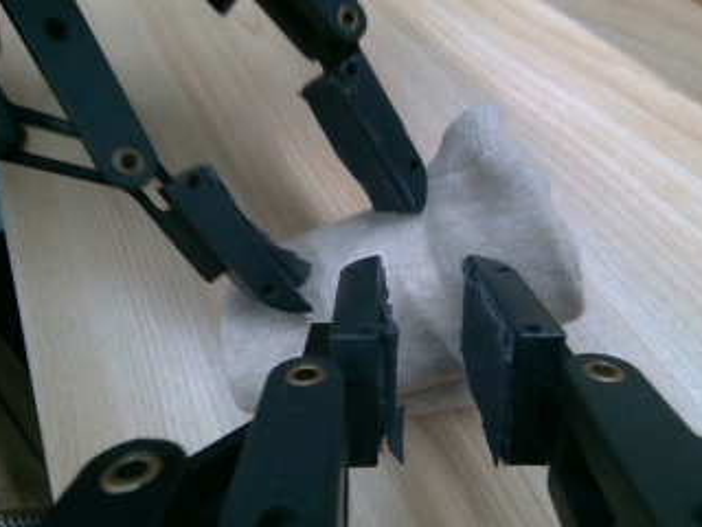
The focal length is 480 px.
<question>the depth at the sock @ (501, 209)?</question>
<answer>9.4 centimetres</answer>
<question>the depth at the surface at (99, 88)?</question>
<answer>8.8 centimetres</answer>
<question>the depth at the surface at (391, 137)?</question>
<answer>11.7 centimetres</answer>
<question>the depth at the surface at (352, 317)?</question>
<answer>7.0 centimetres</answer>
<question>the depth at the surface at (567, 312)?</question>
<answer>9.0 centimetres</answer>
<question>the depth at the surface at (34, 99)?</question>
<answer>22.6 centimetres</answer>
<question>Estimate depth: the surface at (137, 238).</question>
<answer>17.4 centimetres</answer>
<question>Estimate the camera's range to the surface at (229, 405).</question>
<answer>13.7 centimetres</answer>
